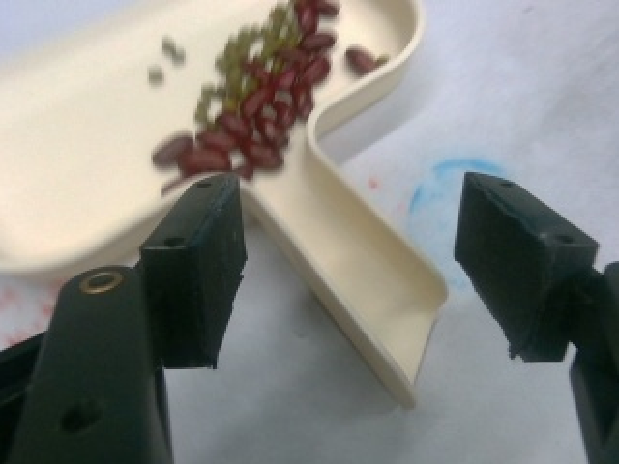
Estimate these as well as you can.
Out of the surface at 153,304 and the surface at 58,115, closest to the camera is the surface at 153,304.
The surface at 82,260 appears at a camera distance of 5.3 inches.
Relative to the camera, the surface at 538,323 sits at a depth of 3.0 inches.
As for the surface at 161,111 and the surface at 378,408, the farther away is the surface at 161,111.
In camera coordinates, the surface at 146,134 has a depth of 6.1 inches.
